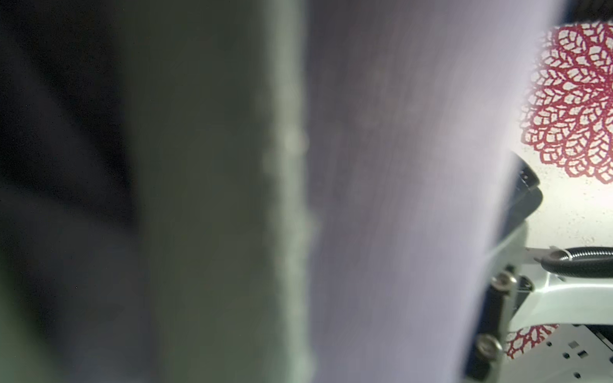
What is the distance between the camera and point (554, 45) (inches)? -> 22.5
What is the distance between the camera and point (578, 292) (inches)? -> 8.0
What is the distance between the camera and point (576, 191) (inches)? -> 21.9
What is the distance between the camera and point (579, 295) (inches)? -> 8.1
